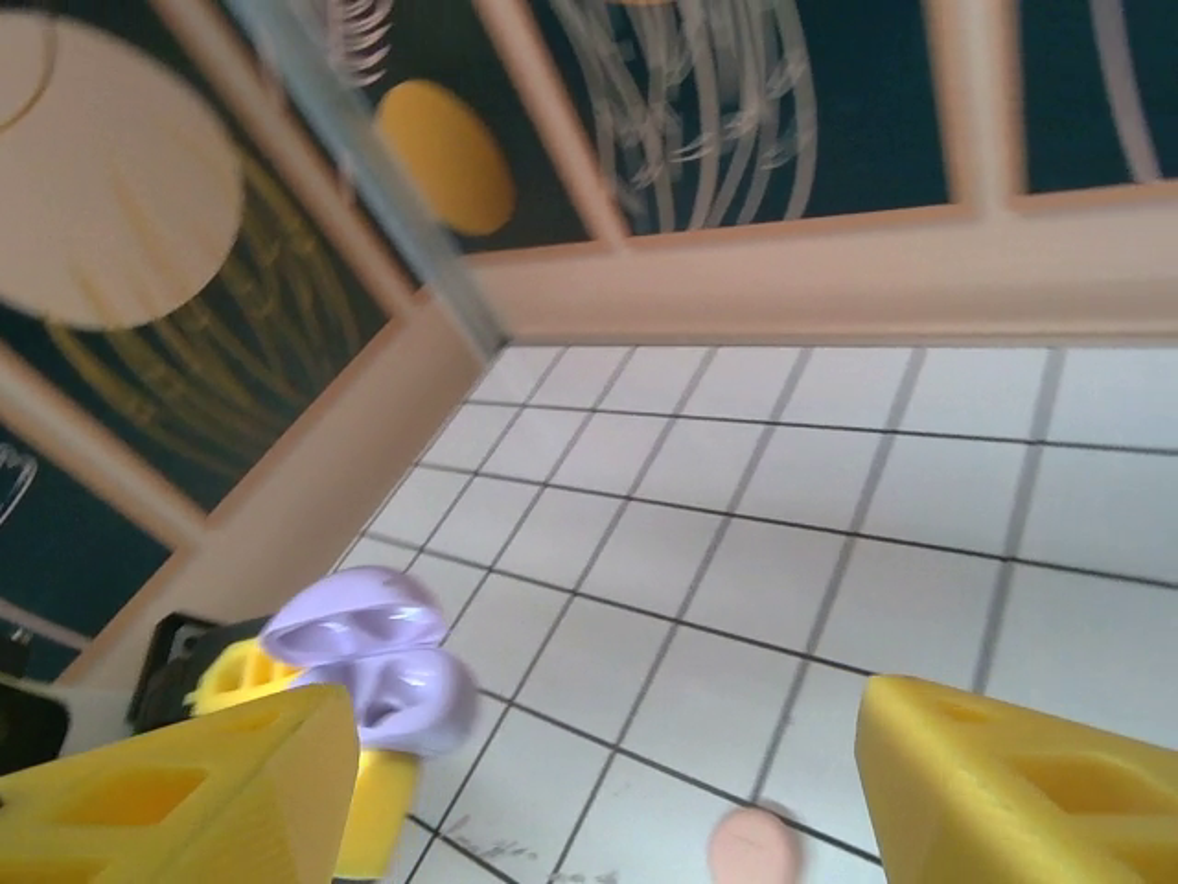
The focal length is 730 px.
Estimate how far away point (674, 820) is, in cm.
43.8
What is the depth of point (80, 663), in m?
0.65
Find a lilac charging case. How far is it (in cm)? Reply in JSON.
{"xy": [365, 627], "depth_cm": 17.4}
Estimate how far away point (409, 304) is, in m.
0.90
